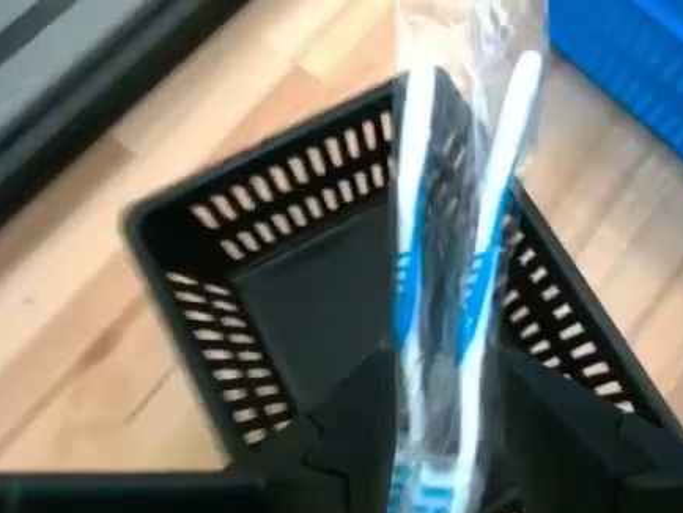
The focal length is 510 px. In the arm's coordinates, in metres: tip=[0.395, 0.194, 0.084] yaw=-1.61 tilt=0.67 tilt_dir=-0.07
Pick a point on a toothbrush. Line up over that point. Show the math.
Toothbrush: pixel (447, 487)
Where the gripper would land: (435, 399)
Gap right in the picture ≈ 0.003 m
Gap up in the picture ≈ -0.024 m
Picture right, in the arm's axes = (cos(yaw), sin(yaw)) = (cos(-1.61), sin(-1.61)) = (-0.039, -0.999)
Picture up, in the arm's axes = (-sin(yaw), cos(yaw)) = (0.999, -0.039)
Move = gap right × picture right + gap up × picture up = 0.003 × (-0.039, -0.999) + (-0.024) × (0.999, -0.039) = (-0.024, -0.002) m
Goal = tip + move = (0.395, 0.194) + (-0.024, -0.002) = (0.371, 0.192) m
Length of the move = √((-0.024)² + (-0.002)²) = 0.024 m
Already lined up (within 0.02 m)? 0.024 ≥ 0.02, so no
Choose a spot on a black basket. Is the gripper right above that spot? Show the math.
Black basket: pixel (262, 244)
Where the gripper would land: (435, 399)
Gap right in the picture ≈ -0.063 m
Gap up in the picture ≈ 0.062 m
Picture right, in the arm's axes = (cos(yaw), sin(yaw)) = (cos(-1.61), sin(-1.61)) = (-0.039, -0.999)
Picture up, in the arm's axes = (-sin(yaw), cos(yaw)) = (0.999, -0.039)
Move = gap right × picture right + gap up × picture up = -0.063 × (-0.039, -0.999) + 0.062 × (0.999, -0.039) = (0.064, 0.061) m
Goal = tip + move = (0.395, 0.194) + (0.064, 0.061) = (0.459, 0.255) m
Length of the move = √(0.064² + 0.061²) = 0.088 m
Lined up (within 0.02 m)? 0.088 ≥ 0.02, so no
